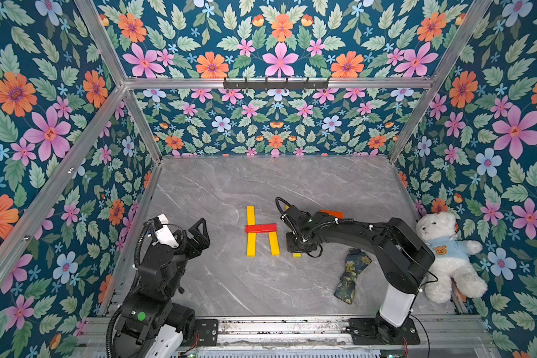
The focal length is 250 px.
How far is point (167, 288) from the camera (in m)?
0.526
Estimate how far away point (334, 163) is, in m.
1.216
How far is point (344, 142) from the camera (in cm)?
120.0
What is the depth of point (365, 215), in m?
1.019
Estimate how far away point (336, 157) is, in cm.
123.7
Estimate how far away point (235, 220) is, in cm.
100.6
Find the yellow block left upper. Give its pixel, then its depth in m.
(251, 245), 0.917 m
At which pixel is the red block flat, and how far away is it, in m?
(249, 229), 0.982 m
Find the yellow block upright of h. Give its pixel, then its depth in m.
(250, 210), 1.021 m
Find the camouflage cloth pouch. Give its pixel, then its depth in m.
(345, 287), 0.811 m
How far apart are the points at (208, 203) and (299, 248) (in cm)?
45.0
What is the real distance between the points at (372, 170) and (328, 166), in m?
0.210
